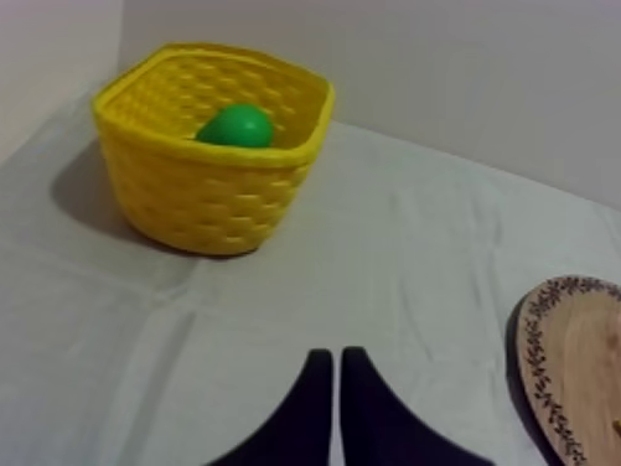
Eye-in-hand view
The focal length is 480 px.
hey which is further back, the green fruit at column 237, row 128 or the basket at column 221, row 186 The green fruit, it's more distant.
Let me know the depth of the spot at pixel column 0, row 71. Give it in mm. It's 396 millimeters away.
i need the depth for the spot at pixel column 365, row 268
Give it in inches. Its depth is about 16.6 inches.
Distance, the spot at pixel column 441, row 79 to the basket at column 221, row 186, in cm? About 39.8 centimeters, straight-line.
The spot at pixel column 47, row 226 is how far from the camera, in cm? Roughly 38.2 centimeters.
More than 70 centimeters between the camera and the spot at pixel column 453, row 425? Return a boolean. False
